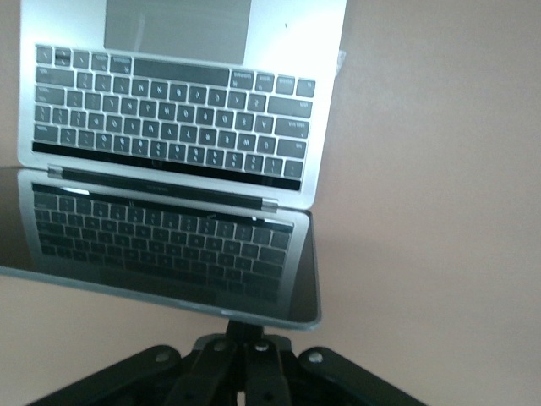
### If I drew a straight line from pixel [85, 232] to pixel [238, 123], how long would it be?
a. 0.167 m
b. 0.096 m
a. 0.167 m

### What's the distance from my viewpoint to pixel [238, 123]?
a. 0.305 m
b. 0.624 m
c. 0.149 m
a. 0.305 m

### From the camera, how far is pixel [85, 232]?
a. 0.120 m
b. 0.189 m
b. 0.189 m

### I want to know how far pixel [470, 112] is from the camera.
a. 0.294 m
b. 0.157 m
a. 0.294 m

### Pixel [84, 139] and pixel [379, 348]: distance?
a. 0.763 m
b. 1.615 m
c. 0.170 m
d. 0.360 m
d. 0.360 m

